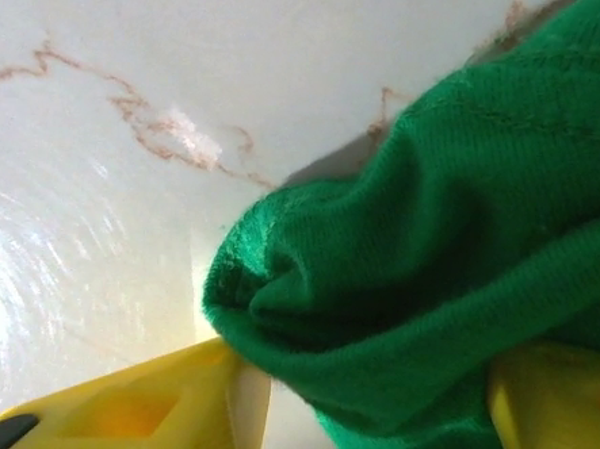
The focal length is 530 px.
### Is the green cloth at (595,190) rightward of where the gripper currently is?
Yes.

### I'm the arm. In my wrist camera, how far is the green cloth above or below where I'm pointing? Measure in m. Reply in plain English.
Looking through the wrist camera, the vertical separation between the gripper's forward line and the green cloth is 0.040m up.

